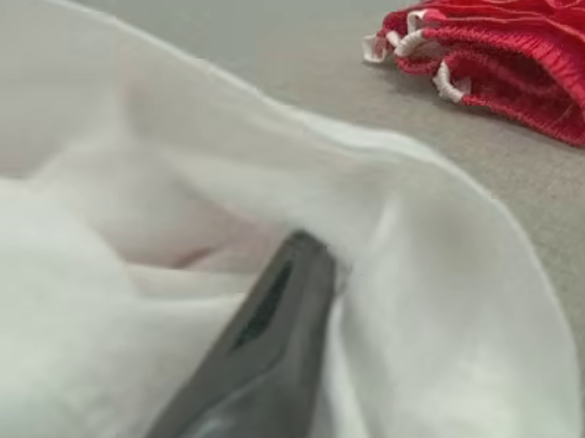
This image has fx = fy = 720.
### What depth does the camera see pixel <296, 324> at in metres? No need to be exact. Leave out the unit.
0.09

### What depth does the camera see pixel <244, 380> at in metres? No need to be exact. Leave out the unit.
0.08

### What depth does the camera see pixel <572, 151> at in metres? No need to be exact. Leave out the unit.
0.34

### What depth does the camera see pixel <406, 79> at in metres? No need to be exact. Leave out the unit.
0.43

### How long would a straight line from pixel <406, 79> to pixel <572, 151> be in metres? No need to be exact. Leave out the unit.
0.13

